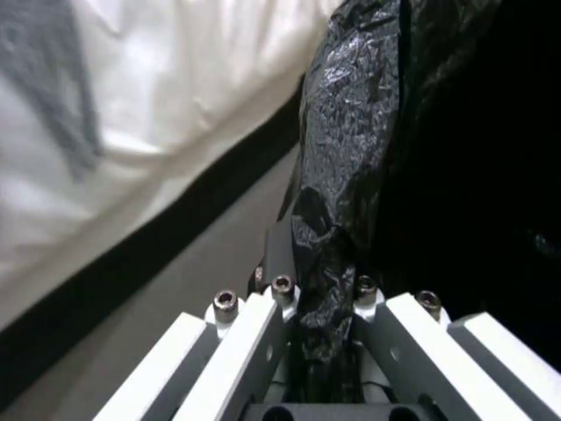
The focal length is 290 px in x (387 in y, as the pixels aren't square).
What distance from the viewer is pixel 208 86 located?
1.161 ft

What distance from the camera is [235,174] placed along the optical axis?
0.48m

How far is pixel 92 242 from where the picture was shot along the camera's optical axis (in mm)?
293

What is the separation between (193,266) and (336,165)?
381 millimetres

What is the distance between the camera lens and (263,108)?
447 mm

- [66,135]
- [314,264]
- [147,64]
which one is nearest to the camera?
[314,264]

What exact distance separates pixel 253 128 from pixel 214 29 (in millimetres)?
130

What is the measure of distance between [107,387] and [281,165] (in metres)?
0.39

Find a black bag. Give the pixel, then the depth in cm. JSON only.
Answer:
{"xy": [350, 146], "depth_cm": 10.5}

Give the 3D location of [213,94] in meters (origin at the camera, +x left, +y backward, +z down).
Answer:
(0.086, -0.361, -0.113)

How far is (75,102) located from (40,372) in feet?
0.80

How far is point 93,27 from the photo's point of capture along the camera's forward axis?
25.3cm

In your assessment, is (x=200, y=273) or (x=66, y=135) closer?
(x=66, y=135)

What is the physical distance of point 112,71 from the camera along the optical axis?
26.6 cm

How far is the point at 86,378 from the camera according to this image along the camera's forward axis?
1.230ft

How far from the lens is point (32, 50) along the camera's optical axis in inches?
8.88

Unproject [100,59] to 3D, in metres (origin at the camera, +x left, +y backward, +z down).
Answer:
(0.163, -0.258, -0.105)

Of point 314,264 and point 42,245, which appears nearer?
point 314,264
